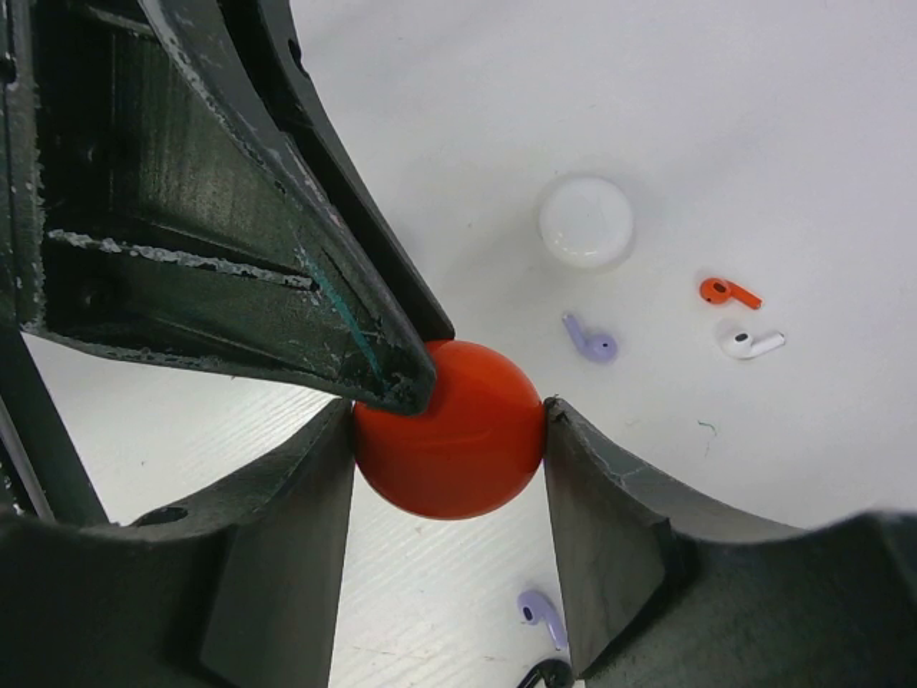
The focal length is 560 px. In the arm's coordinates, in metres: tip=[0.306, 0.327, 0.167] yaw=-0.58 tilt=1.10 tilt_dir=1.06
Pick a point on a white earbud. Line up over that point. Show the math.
White earbud: pixel (737, 344)
Spot straight below the gripper: (451, 408)
Offset right in the image: about 0.126 m
Offset up in the image: about 0.044 m
Image right, in the arm's axes = (cos(yaw), sin(yaw)) = (cos(-0.58), sin(-0.58)) = (0.836, -0.548)
Image up, in the arm's axes = (-sin(yaw), cos(yaw)) = (0.548, 0.836)
Move = offset right * image right + offset up * image up = 0.126 * (0.836, -0.548) + 0.044 * (0.548, 0.836) = (0.129, -0.032) m
Target = tip + move = (0.306, 0.327) + (0.129, -0.032) = (0.435, 0.295) m
Distance to move = sqrt(0.129^2 + (-0.032)^2) = 0.133 m
Lined up to begin with (within 0.02 m)? 0.133 >= 0.02, so no
